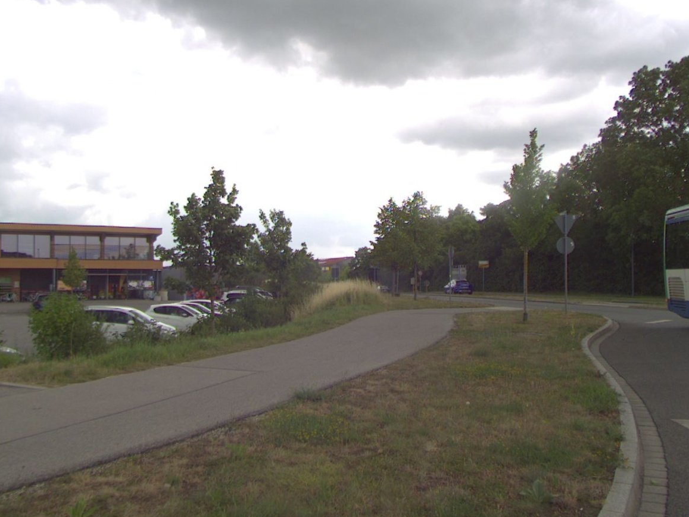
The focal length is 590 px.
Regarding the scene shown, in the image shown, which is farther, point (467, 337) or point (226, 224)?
point (226, 224)

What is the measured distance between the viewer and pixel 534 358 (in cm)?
918

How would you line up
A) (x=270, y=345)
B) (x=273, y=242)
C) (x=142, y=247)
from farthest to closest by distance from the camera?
1. (x=142, y=247)
2. (x=273, y=242)
3. (x=270, y=345)

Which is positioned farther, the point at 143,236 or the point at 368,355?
the point at 143,236

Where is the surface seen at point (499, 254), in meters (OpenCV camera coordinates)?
(16.27, -0.41, 63.43)

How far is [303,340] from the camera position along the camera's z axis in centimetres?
1222

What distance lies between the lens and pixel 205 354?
10.4 meters

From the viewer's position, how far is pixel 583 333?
42.0 feet

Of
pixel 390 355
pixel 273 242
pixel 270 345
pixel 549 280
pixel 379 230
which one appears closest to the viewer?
pixel 390 355

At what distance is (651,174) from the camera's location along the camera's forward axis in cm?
3641

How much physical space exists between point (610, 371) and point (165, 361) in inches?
259

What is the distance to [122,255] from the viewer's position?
68.9 m

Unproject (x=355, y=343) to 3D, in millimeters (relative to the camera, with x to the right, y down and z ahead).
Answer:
(197, 1602, 11517)

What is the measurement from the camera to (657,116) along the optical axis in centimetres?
4000

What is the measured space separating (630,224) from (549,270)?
15073 millimetres

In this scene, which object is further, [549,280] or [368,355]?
[549,280]

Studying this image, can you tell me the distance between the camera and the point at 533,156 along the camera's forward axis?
1707cm

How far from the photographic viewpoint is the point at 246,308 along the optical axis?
23.8 m

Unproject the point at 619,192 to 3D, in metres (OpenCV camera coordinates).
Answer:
(19.16, -4.46, 42.74)

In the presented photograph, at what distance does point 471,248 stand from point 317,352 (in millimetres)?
65394

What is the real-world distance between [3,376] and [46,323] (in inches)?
151

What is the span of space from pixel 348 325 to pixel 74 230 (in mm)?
58544

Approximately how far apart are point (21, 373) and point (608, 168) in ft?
135
